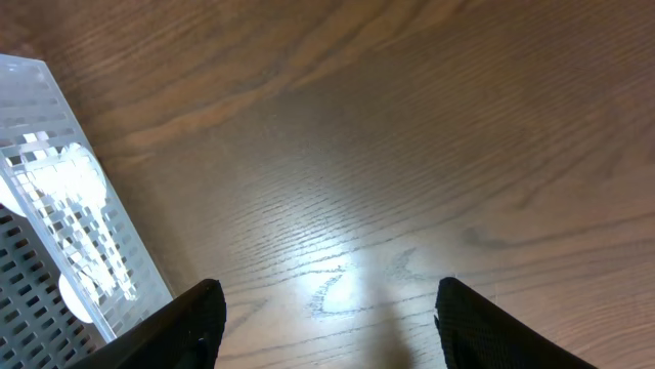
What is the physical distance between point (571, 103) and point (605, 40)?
5.0 centimetres

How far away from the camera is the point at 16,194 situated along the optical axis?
9.02 inches

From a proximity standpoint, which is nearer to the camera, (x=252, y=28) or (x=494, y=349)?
(x=494, y=349)

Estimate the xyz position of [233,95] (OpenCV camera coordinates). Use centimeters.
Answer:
(-7.8, -7.5, 28.5)

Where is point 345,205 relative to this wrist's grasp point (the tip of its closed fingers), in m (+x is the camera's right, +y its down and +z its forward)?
(0.020, -0.014, 0.215)

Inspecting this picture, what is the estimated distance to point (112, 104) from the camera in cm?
29.3

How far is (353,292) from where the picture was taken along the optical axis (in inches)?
13.26

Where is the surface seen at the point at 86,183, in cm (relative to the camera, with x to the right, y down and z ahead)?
(-21.0, 0.1, 29.1)

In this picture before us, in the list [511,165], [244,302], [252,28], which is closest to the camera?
[252,28]

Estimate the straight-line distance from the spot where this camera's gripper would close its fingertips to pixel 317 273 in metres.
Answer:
0.244

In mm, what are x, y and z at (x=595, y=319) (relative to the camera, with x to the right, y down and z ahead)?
(272, 137, 330)

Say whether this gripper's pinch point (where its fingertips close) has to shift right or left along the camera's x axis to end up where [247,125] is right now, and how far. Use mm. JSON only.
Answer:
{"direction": "left", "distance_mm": 68}

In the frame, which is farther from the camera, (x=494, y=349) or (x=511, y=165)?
(x=511, y=165)

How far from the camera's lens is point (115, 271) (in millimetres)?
292

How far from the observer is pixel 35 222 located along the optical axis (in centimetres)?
23.1

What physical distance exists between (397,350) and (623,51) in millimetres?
337

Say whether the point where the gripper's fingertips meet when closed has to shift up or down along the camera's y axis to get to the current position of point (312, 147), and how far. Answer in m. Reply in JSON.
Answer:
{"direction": "up", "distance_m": 0.066}

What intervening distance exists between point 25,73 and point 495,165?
402 mm

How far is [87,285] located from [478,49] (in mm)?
362

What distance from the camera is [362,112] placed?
0.283m

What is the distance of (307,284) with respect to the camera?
33.7 centimetres

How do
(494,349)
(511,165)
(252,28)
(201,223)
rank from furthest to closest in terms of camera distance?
(201,223), (511,165), (252,28), (494,349)

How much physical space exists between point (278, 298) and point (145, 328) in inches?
11.60

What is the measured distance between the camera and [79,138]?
29.7 centimetres

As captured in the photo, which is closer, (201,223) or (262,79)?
(262,79)

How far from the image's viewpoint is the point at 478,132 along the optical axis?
0.928 feet

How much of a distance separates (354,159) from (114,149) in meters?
0.222
